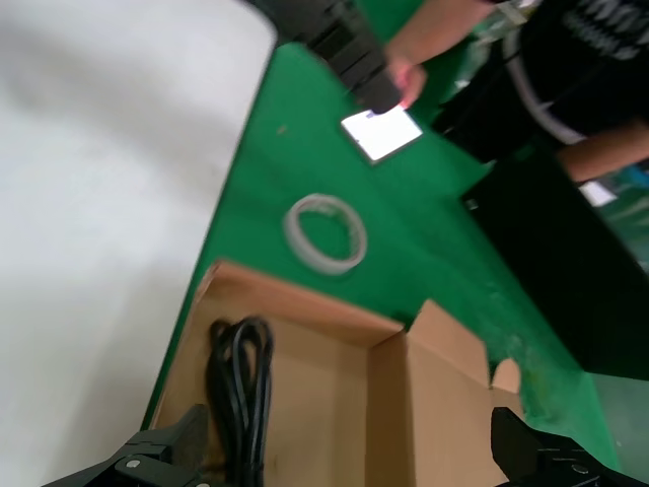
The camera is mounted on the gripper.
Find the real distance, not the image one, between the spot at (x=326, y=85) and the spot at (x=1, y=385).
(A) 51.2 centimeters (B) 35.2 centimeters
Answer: (A) 51.2 centimeters
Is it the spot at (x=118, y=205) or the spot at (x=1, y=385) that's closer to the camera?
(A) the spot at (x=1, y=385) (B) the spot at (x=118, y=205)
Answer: (A) the spot at (x=1, y=385)
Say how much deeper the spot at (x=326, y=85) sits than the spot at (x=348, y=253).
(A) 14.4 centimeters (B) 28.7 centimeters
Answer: (A) 14.4 centimeters
